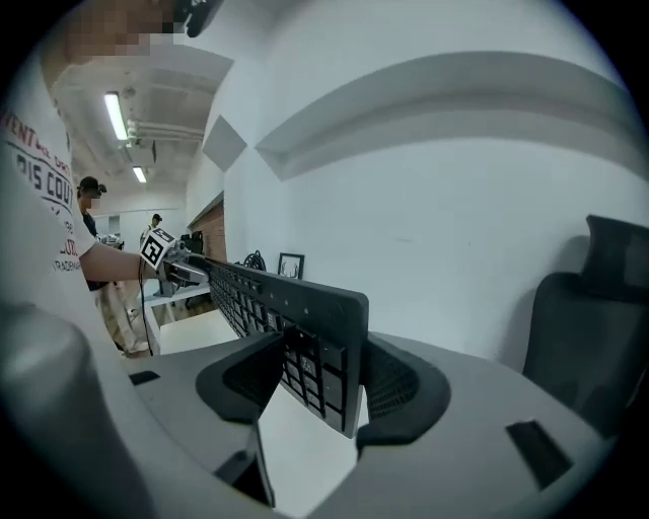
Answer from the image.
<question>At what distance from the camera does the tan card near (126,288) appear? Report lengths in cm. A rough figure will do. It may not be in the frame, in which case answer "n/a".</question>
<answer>n/a</answer>
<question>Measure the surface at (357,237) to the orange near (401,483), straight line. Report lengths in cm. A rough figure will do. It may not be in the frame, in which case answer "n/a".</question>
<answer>n/a</answer>
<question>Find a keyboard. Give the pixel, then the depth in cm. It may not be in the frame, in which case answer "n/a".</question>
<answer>(294,314), 11 centimeters</answer>
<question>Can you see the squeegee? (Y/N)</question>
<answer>N</answer>
